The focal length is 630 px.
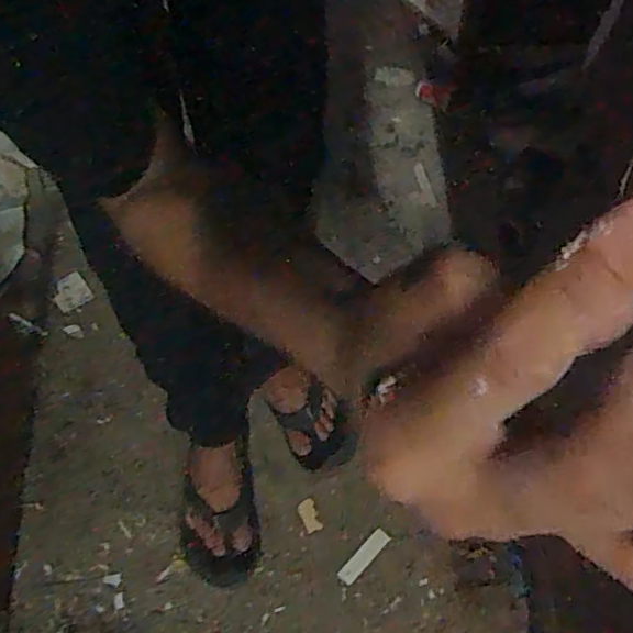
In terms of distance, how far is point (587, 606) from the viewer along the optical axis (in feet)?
2.630

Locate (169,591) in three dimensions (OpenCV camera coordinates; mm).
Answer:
(-189, 355, 811)

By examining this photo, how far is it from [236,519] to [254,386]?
184 millimetres

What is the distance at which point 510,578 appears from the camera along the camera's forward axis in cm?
81.7

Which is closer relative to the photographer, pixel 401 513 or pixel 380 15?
pixel 380 15

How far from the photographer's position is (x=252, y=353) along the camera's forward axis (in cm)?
92.4

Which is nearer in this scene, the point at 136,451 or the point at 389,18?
the point at 389,18

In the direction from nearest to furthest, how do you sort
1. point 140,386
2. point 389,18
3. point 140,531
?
point 389,18 → point 140,531 → point 140,386

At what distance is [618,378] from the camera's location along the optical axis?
0.419ft

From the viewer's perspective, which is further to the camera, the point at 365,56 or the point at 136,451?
the point at 136,451

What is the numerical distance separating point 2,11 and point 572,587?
87.0 centimetres

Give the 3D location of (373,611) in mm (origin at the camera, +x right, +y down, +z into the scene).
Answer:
(73, 382, 812)

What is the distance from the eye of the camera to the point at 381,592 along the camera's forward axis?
0.823m

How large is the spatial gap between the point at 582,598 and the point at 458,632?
0.168 metres

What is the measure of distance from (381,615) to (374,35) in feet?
2.426

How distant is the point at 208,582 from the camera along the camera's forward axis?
0.807 metres

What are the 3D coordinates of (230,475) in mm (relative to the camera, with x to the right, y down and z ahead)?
(-116, 215, 850)

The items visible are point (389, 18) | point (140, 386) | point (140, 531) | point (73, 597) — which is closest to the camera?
point (389, 18)

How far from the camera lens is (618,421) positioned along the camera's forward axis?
12.4cm

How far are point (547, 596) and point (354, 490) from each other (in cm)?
28.2

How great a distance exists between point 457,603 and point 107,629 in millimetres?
443

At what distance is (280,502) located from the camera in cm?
87.1

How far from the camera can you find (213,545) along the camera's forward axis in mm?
822
